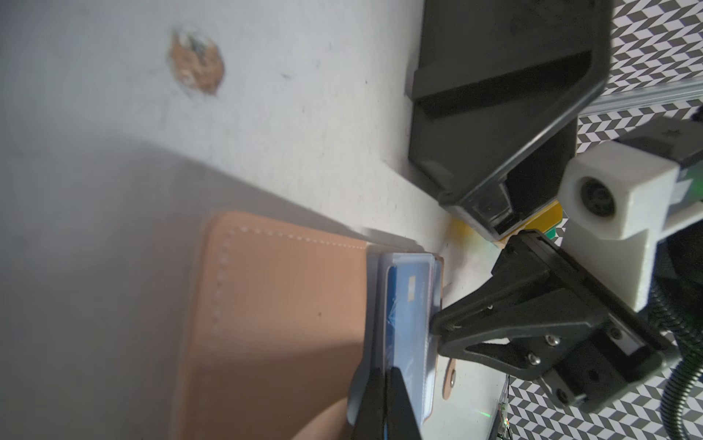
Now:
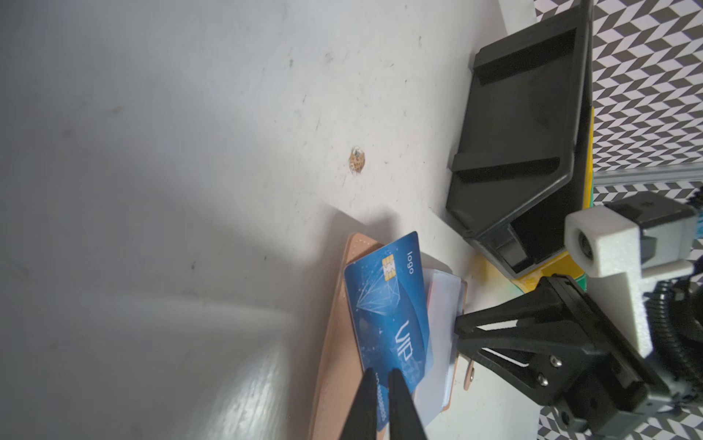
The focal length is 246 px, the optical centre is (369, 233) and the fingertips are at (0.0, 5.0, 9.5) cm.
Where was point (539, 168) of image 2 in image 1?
[552, 77]
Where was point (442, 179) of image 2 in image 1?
[400, 114]
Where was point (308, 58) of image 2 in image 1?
out of view
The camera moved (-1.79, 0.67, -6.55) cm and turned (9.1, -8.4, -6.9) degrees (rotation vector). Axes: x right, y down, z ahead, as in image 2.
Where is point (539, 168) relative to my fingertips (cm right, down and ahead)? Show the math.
In image 1: (552, 77)
Lens distortion: small
Corrected for the turn = (552, 77) rotated by (-9.1, 8.4, 6.9) degrees = (613, 136)
Parallax in x = 613 - 539 = 74 px
Pixels from centre = 613 - 369 = 244 px
Depth = (focal length × move right - pixels from centre × move ahead) / parallax = (246 × (-1.79) - 244 × (-6.55)) / 74 = (-440.34 - (-1598.2)) / 74 = 1157.86 / 74 = 15.6 cm
Right of the camera ≈ 10.7 cm
Down from the camera ≈ -3.9 cm
From the fingertips = (right, down, depth) - fingertips = (10.7, -3.9, 15.6) - (0.0, 5.0, 9.5) = (10.7, -8.9, 6.1) cm
Would the fingertips close on that exact spot? no
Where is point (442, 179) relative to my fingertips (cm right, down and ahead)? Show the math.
In image 1: (400, 114)
Lens distortion: small
Corrected for the turn = (400, 114) rotated by (-9.1, 8.4, 6.9) degrees = (446, 163)
Parallax in y = 163 - 179 = -16 px
Pixels from centre = 163 - 233 = -70 px
Depth = (focal length × move down - pixels from centre × move ahead) / parallax = (246 × 0.67 - (-70) × (-6.55)) / (-16) = (164.82 - 458.5) / (-16) = -293.68 / (-16) = 18.4 cm
Right of the camera ≈ 5.5 cm
Down from the camera ≈ -3.8 cm
From the fingertips = (right, down, depth) - fingertips = (5.5, -3.8, 18.4) - (0.0, 5.0, 9.5) = (5.5, -8.8, 8.9) cm
Would the fingertips close on that exact spot? no
